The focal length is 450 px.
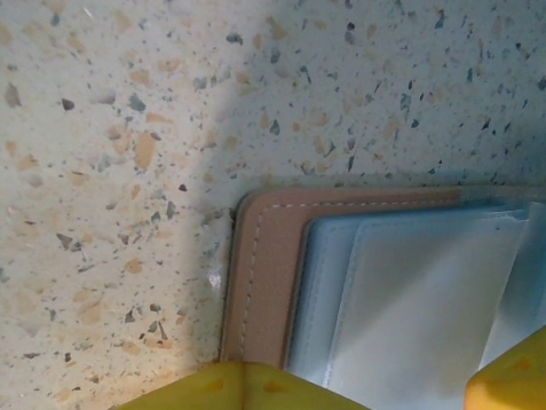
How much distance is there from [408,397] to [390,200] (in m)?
0.054

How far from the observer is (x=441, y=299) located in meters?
0.110

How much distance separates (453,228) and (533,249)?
50 mm

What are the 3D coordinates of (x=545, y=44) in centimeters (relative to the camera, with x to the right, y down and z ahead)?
(6.9, -4.1, 11.9)

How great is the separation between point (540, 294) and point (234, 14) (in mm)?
131

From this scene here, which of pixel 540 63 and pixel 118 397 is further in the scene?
pixel 540 63

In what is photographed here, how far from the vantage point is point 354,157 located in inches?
3.73

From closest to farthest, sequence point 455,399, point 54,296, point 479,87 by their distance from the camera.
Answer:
point 54,296 < point 479,87 < point 455,399

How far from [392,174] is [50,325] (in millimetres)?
76

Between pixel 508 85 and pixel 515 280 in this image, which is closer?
pixel 508 85

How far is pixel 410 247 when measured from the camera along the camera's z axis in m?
0.099

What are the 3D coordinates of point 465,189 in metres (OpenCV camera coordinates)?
(0.049, -0.004, 0.118)

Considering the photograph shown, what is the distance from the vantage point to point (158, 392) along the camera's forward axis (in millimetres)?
73

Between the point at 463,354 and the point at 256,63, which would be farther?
the point at 463,354

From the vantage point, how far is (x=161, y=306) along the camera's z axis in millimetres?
80

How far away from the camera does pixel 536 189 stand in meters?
0.139

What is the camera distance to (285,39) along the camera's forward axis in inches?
3.07

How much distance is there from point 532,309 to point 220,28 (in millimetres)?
133

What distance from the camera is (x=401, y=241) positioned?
9.7 cm

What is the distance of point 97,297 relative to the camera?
72 mm

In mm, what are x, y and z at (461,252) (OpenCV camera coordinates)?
(45, 11, 109)

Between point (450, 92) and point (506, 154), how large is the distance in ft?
0.105

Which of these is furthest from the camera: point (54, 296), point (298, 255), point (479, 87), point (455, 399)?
point (455, 399)
